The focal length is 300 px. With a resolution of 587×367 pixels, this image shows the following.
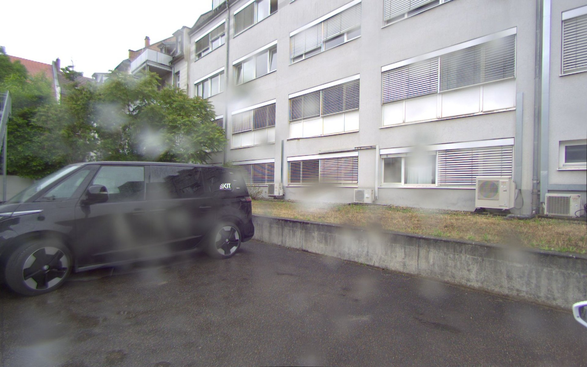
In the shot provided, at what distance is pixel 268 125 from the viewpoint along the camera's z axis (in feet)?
54.6

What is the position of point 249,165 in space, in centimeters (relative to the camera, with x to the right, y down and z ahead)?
(-270, -112, 1765)

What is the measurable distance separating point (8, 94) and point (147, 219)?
59.9 feet

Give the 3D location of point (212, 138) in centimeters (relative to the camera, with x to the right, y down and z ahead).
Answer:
(-429, -233, 1544)

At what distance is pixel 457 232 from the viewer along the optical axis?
5167mm

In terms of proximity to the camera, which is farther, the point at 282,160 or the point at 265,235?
the point at 282,160

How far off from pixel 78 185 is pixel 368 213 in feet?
20.7

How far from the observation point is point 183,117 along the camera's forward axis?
1566cm

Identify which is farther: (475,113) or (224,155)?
(224,155)

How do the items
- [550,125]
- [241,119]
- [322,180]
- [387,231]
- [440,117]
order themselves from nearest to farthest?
[387,231], [550,125], [440,117], [322,180], [241,119]

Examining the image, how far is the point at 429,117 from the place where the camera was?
10.5 meters

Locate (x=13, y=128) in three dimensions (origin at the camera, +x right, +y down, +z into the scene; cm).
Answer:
(-1545, -303, 1650)

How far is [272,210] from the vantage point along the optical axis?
879cm

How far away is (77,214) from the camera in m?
4.46

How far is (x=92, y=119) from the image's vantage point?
1559cm

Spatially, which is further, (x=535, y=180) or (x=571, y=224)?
(x=535, y=180)

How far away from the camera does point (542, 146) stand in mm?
8086

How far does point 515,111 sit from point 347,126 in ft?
19.3

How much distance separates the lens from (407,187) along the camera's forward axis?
1082 centimetres

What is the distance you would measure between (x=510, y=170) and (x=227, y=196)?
318 inches

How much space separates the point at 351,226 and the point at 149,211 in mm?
3728

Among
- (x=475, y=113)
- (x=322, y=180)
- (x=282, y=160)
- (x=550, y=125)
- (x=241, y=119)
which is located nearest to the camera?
(x=550, y=125)

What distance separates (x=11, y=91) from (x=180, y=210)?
60.0 feet
